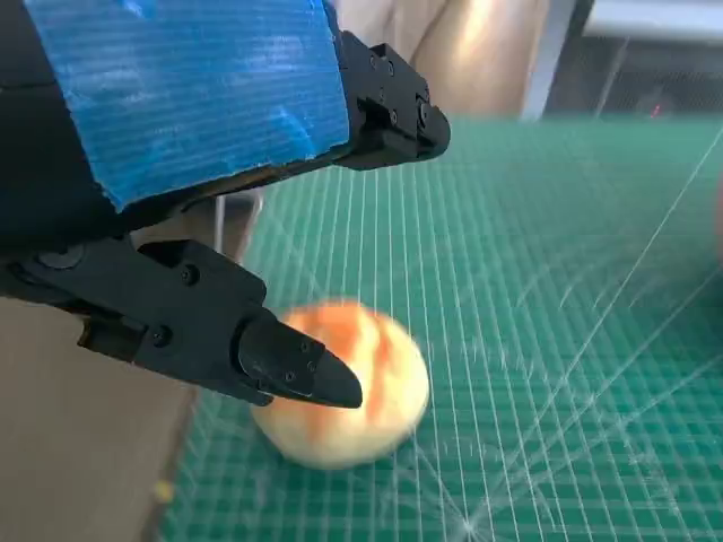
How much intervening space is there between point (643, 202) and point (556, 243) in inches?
3.58

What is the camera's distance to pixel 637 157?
366mm

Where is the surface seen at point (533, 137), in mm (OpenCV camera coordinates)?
(153, -121, 389)

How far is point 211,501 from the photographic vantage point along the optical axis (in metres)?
0.185

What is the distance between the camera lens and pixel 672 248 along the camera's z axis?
0.292 metres

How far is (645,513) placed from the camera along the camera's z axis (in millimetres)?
183

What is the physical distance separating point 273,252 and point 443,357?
0.127 m

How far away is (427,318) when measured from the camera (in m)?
0.251

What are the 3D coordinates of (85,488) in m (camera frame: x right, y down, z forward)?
(-0.118, 0.092, 0.188)

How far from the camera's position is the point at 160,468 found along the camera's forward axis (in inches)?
7.62

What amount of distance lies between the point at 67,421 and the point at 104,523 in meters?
0.055

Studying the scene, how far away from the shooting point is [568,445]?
20.2 centimetres

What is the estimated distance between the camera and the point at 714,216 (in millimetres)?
315

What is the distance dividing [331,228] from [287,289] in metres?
0.060

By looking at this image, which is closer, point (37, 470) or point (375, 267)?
point (37, 470)

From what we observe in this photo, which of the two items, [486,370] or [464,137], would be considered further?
[464,137]

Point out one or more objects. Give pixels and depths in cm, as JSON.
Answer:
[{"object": "round pale bun", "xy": [390, 398], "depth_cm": 17.6}]

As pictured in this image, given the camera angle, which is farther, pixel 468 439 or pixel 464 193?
pixel 464 193
